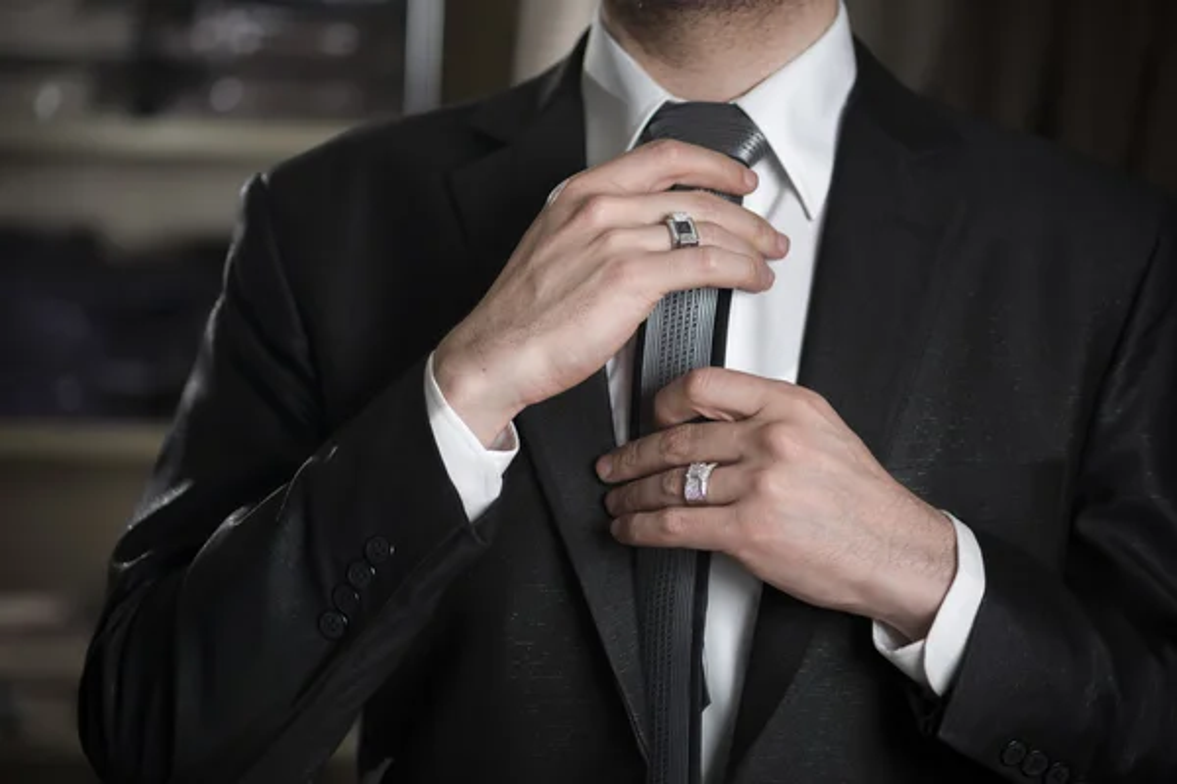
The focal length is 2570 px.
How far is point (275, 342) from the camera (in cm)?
133.2
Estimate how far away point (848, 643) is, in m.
1.224
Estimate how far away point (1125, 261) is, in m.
1.286
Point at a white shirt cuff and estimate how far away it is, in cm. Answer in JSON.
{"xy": [946, 624], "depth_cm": 117.7}
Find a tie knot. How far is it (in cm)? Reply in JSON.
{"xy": [709, 130], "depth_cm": 123.9}
